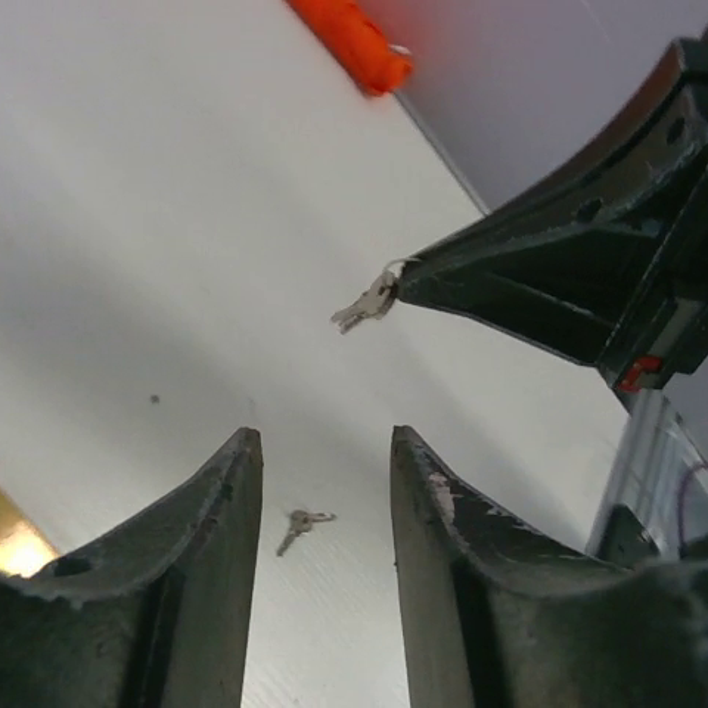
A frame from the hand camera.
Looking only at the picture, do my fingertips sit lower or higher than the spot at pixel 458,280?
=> Lower.
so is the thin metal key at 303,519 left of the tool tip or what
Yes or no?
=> Yes.
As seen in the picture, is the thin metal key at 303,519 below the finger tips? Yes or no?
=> Yes.
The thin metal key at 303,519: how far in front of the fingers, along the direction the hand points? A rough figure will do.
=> 4 in.
